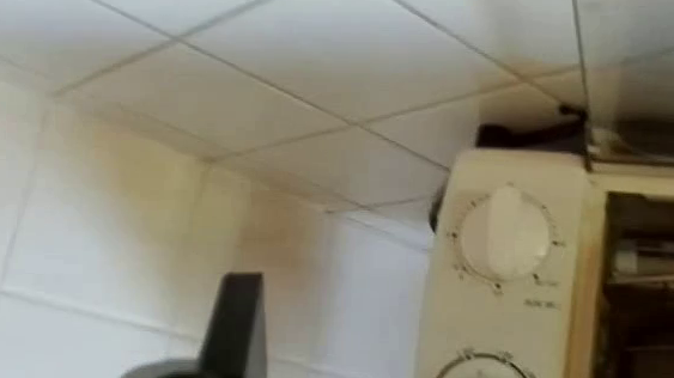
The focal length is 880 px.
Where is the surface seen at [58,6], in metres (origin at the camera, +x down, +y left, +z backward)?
(-0.080, 0.122, -0.384)

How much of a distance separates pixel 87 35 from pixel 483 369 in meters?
0.233

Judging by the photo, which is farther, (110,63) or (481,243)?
(110,63)

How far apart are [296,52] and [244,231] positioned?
23.0 centimetres

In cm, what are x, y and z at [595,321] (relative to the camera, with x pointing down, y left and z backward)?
(5.7, -11.1, -37.8)

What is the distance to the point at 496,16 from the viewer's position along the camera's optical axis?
326mm

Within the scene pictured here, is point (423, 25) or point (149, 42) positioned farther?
point (149, 42)

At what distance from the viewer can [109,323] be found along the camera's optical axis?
525 mm

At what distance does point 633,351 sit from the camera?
57.0cm

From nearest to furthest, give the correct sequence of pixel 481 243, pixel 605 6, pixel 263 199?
1. pixel 605 6
2. pixel 481 243
3. pixel 263 199

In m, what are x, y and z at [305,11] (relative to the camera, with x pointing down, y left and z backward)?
(-0.071, 0.012, -0.350)

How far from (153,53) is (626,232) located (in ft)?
0.853

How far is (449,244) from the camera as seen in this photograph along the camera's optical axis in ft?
1.289

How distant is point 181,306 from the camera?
1.830 ft

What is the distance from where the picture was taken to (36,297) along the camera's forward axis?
0.495 m

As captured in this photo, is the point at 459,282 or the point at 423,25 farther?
the point at 459,282

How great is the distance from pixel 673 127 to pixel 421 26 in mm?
130

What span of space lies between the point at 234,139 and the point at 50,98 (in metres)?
0.106

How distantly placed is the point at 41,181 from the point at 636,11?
1.114 feet

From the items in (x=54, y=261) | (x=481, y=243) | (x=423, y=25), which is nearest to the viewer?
(x=423, y=25)

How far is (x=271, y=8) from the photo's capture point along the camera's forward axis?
353 mm

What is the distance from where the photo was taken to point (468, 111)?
1.372 ft

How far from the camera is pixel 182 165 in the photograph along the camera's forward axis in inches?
22.12
